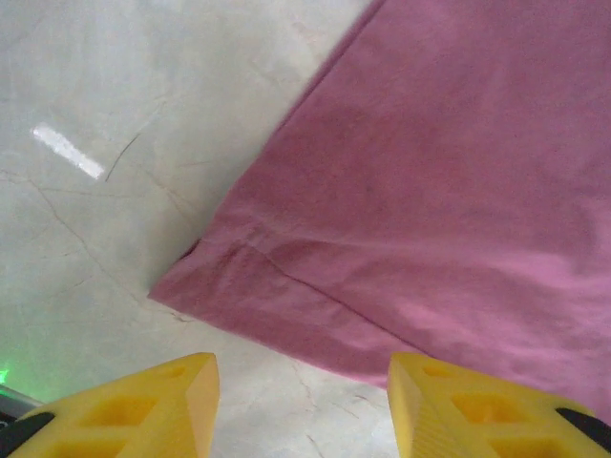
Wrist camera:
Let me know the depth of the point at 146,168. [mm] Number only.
102
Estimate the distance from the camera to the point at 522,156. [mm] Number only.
125
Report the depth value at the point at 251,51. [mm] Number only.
95
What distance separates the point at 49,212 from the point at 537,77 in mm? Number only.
148
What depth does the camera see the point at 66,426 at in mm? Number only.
60
